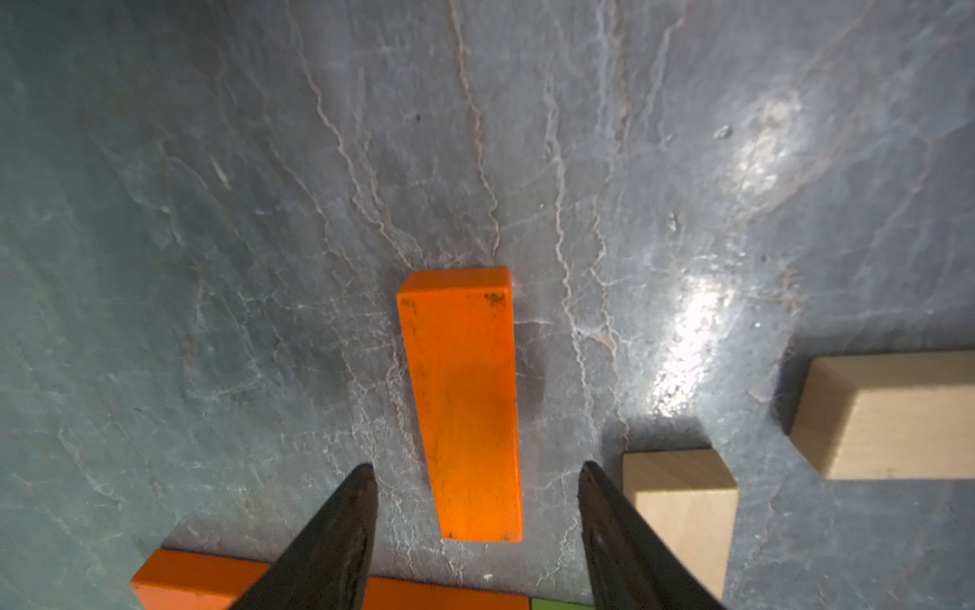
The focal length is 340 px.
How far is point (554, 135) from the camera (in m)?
0.08
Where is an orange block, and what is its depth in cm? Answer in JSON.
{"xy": [455, 306], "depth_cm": 8.7}
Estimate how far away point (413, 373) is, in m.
0.10
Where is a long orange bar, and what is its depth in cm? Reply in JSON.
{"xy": [181, 581], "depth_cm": 15.5}
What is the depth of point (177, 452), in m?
0.14
